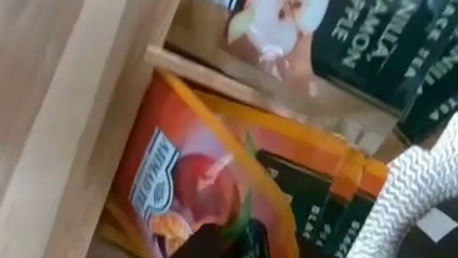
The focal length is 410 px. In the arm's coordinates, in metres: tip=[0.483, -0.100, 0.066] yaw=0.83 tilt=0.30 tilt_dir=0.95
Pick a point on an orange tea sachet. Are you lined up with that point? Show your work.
Orange tea sachet: at (193, 196)
Spot straight below the gripper: (190, 165)
Error right in the image ≈ -0.016 m
Error up in the image ≈ 0.013 m, ignoring height (the point only appears below the landing spot because of the viewpoint)
Image right, in the arm's axes = (cos(yaw), sin(yaw)) = (cos(0.83), sin(0.83)) = (0.675, 0.738)
Image up, in the arm's axes = (-sin(yaw), cos(yaw)) = (-0.738, 0.675)
Move = error right × image right + error up × image up = -0.016 × (0.675, 0.738) + 0.013 × (-0.738, 0.675) = (-0.020, -0.003) m
Goal = tip + move = (0.483, -0.100) + (-0.020, -0.003) = (0.463, -0.103) m
Length of the move = √((-0.020)² + (-0.003)²) = 0.02022 m
Lined up (within 0.02 m)? 0.02022 ≥ 0.02, so no
